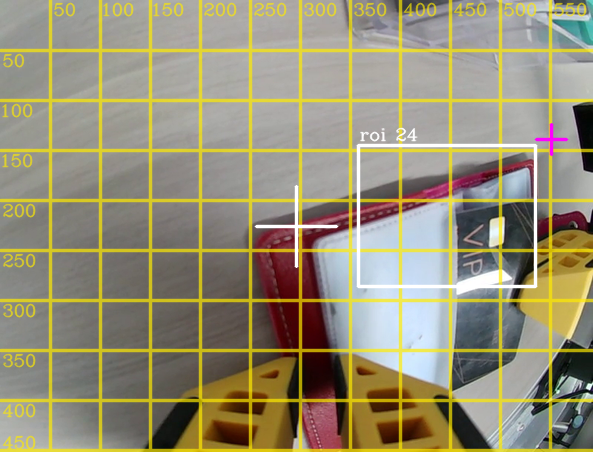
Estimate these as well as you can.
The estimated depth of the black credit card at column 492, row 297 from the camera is 10.9 cm.
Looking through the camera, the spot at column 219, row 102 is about 7.3 cm away.
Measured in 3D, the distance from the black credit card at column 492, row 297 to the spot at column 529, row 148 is 10.3 cm.
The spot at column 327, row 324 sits 8.7 cm from the camera.
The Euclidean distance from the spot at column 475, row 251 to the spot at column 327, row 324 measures 6.1 cm.
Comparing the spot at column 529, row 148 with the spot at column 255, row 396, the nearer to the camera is the spot at column 255, row 396.
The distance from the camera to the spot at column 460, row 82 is 11.2 cm.
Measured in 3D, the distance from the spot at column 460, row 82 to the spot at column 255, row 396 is 13.8 cm.
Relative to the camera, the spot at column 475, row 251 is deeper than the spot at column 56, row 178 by 4.6 cm.
